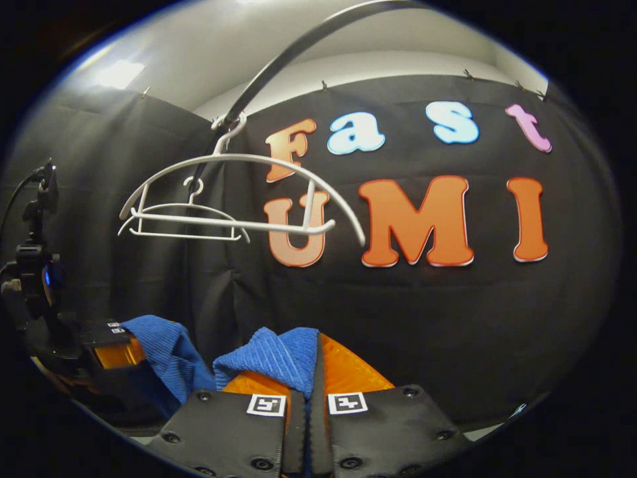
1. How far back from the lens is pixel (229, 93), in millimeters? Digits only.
1303
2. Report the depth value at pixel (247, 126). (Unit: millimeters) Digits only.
1087
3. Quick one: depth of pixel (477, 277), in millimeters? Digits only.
524
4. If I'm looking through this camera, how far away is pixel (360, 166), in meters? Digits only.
0.740
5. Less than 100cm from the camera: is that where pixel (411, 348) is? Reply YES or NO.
YES
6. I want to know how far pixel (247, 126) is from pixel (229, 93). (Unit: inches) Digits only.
30.2
